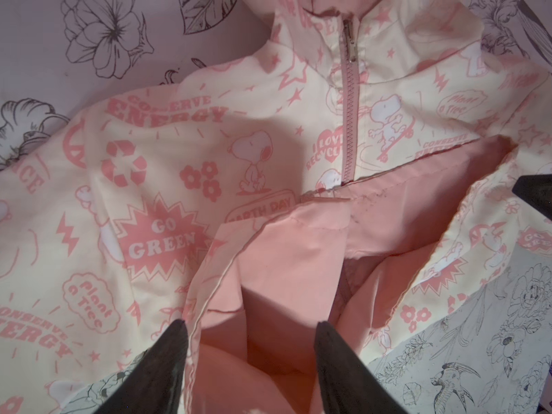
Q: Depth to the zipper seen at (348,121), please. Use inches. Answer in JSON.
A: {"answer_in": 8.7}
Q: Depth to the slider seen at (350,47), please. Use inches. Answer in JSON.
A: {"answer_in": 8.1}
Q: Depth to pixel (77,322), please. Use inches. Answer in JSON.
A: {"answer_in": 6.7}
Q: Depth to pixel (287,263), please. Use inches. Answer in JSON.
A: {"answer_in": 6.6}
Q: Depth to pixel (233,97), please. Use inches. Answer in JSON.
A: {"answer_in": 5.8}
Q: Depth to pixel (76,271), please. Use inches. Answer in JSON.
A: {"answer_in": 6.4}
